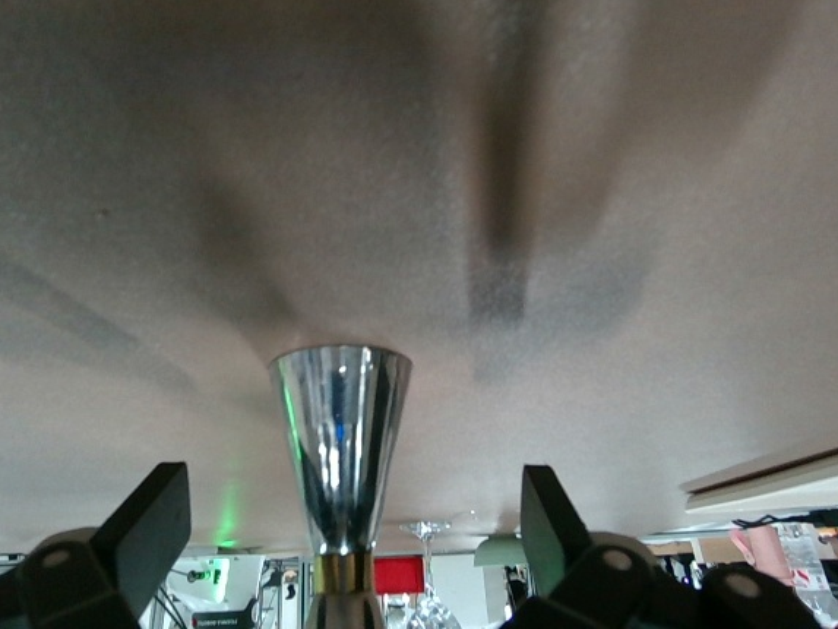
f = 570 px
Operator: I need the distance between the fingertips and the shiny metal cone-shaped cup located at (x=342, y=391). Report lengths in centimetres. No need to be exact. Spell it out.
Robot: four centimetres
